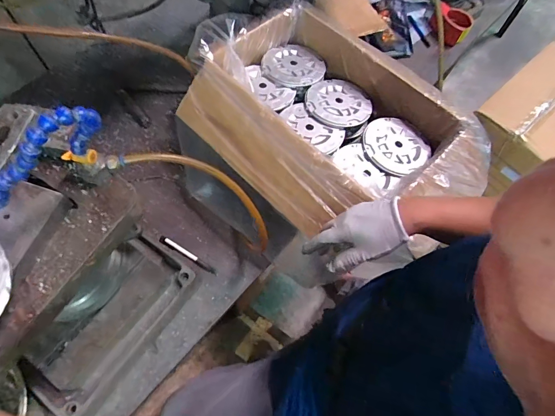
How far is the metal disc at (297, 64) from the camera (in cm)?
77.7
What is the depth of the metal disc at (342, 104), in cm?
73.9
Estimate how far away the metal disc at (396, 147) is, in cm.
69.1
